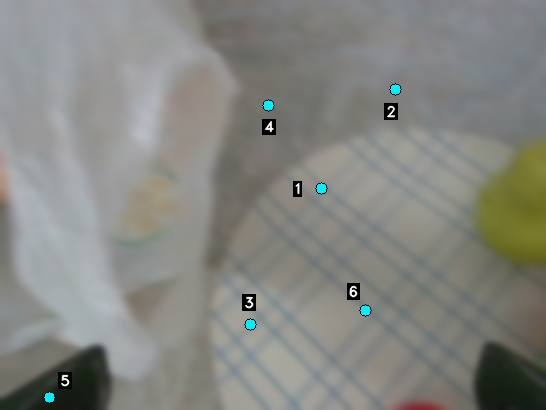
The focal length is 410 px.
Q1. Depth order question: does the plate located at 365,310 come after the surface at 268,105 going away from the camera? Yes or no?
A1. No.

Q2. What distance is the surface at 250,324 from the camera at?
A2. 0.247 m.

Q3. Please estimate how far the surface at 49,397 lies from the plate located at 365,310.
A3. 0.197 m.

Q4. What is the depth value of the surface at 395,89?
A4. 0.328 m.

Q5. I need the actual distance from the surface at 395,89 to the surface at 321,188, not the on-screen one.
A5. 0.112 m.

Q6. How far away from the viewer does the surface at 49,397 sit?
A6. 0.072 m.

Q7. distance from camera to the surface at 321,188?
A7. 0.286 m.

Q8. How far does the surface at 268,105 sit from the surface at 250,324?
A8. 0.178 m.

